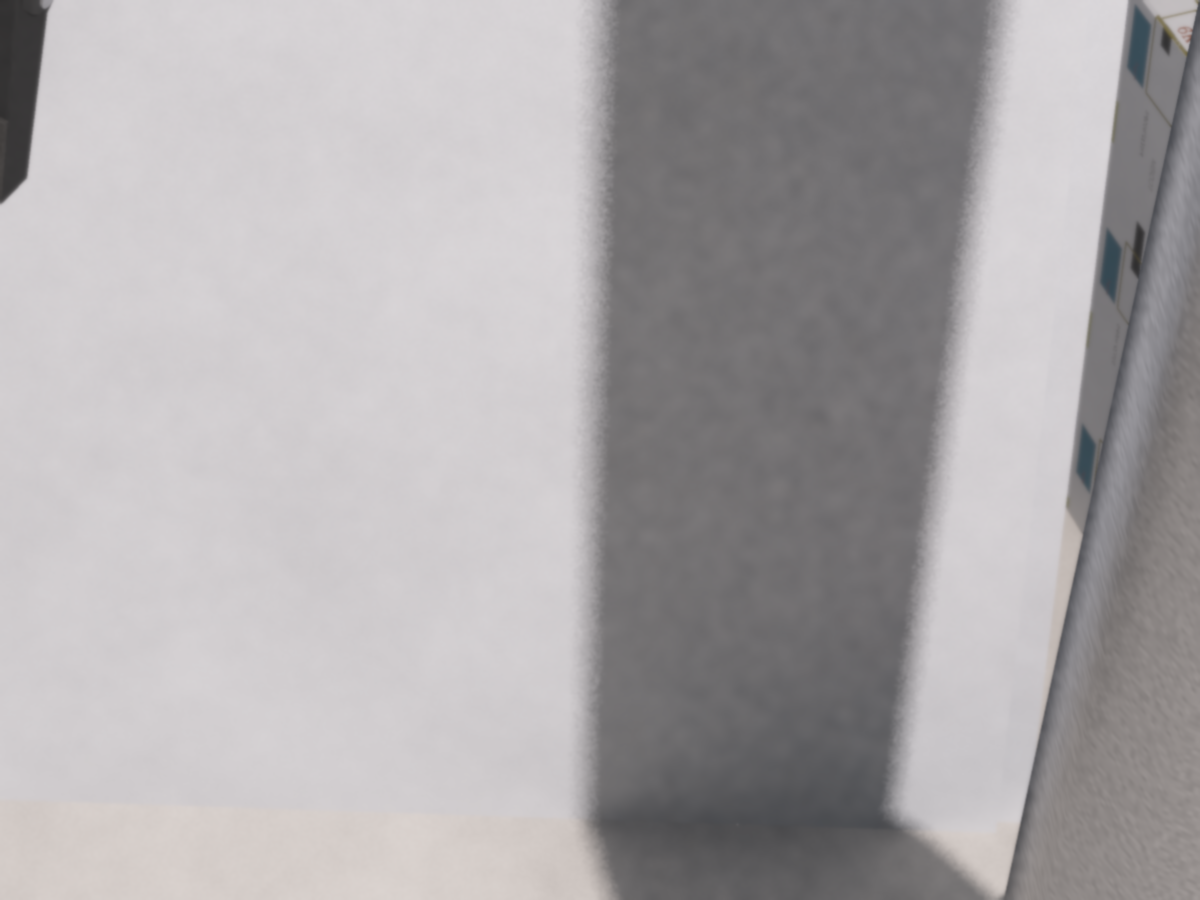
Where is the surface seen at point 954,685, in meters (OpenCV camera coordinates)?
(0.084, 0.056, 0.724)

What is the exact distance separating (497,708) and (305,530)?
0.244 ft

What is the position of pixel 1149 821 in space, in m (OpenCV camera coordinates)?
(0.067, 0.045, 0.369)

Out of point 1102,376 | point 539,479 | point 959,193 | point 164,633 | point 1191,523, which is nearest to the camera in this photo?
point 1191,523

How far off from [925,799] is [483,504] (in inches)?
5.78

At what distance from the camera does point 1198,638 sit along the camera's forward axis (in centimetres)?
34.2

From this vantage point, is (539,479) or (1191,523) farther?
(539,479)

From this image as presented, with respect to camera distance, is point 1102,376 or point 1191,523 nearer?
point 1191,523

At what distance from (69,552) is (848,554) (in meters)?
0.18

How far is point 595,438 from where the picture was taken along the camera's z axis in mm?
671

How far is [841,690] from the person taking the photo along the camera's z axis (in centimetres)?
72.8

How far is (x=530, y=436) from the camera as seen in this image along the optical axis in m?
0.67

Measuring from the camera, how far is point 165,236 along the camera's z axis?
63.6 centimetres

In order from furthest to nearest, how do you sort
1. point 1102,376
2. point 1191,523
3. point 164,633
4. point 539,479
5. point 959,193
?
1. point 1102,376
2. point 164,633
3. point 539,479
4. point 959,193
5. point 1191,523

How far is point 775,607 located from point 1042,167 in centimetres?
14.4

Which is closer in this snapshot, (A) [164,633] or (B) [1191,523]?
(B) [1191,523]

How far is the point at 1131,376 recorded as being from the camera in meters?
0.34

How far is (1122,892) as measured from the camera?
38.2 centimetres

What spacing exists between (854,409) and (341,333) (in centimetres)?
11.2

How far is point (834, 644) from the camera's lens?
71.6 centimetres

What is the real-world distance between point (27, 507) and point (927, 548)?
8.13 inches

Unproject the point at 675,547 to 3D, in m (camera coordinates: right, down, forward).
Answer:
(0.017, 0.022, 0.695)

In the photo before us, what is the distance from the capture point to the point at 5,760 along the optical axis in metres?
0.77
